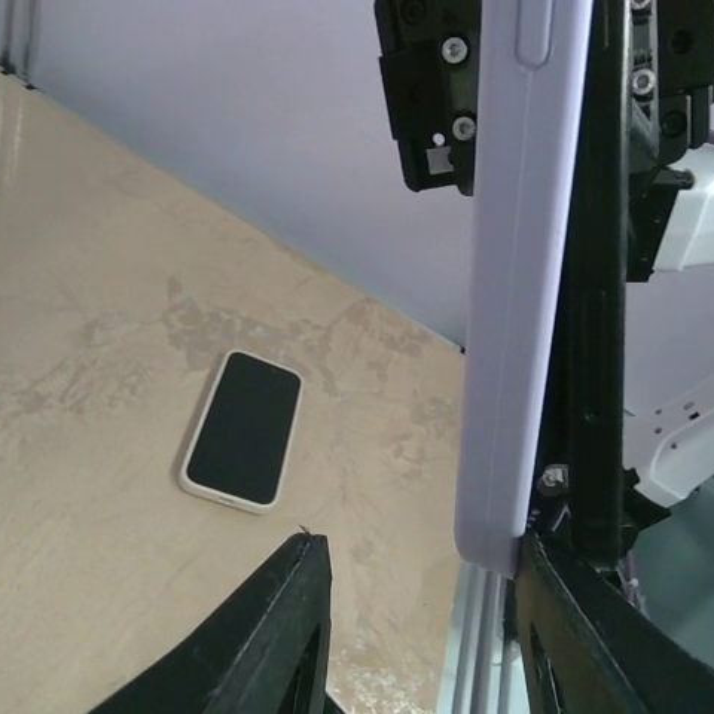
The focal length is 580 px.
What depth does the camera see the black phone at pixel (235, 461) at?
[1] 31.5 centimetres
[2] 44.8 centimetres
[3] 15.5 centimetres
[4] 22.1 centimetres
[2] 44.8 centimetres
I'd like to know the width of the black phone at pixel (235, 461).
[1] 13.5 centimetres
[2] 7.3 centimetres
[2] 7.3 centimetres
